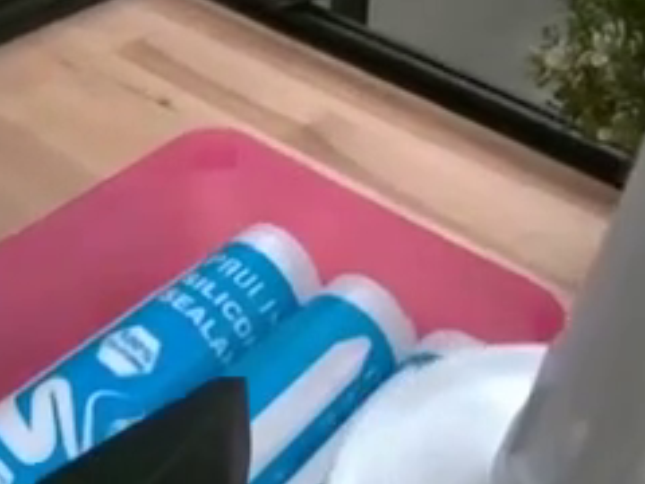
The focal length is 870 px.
camera to the spot at (x=73, y=154) longer than camera to the spot at (x=477, y=329)?
Yes
camera to the spot at (x=299, y=22) longer than camera to the spot at (x=525, y=221)?
Yes
camera to the spot at (x=30, y=461) longer than camera to the spot at (x=503, y=138)?
No
Camera distance of the spot at (x=364, y=463)?
3.1 in
How far does the spot at (x=525, y=221) sit from the spot at (x=299, y=22)?
8.8 in
